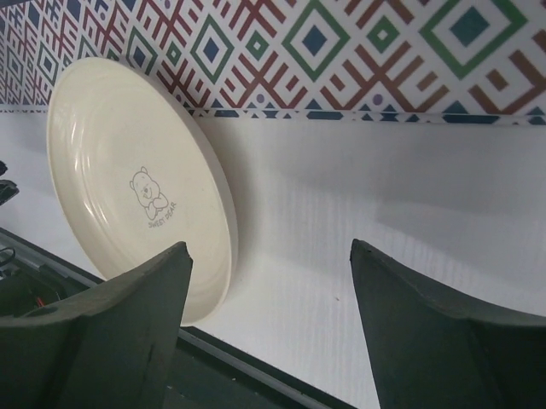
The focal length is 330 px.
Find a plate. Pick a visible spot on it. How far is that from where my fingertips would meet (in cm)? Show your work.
Where the fingertips would meet: pixel (270, 248), depth: about 14.9 cm
Plate: pixel (128, 179), depth: about 27.1 cm
Forward = object depth - fingertip depth = 27.1 - 14.9 = 12.2 cm
Right of the fingertips: about -11.7 cm
Down from the fingertips: about -4.2 cm
Straight-line distance = sqrt(forward^2 + right^2 + down^2) = sqrt(12.2^2 + (-11.7)^2 + (-4.2)^2) = 17.4 cm
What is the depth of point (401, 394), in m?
0.092
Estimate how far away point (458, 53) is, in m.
0.123
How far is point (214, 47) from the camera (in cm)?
18.0
